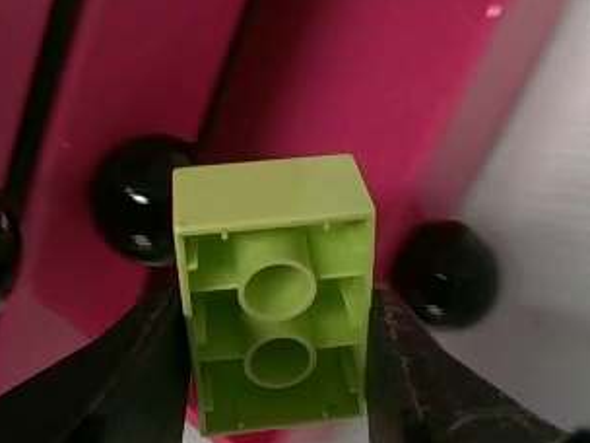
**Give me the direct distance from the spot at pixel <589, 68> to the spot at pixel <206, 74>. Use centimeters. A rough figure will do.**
11 cm

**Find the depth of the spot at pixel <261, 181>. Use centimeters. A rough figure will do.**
13 cm

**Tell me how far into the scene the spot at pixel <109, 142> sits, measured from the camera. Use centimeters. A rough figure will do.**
17 cm

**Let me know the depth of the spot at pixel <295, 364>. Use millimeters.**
143 mm

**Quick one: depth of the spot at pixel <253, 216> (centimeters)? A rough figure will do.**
12 cm

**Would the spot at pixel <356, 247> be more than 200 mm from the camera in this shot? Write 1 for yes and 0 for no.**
0

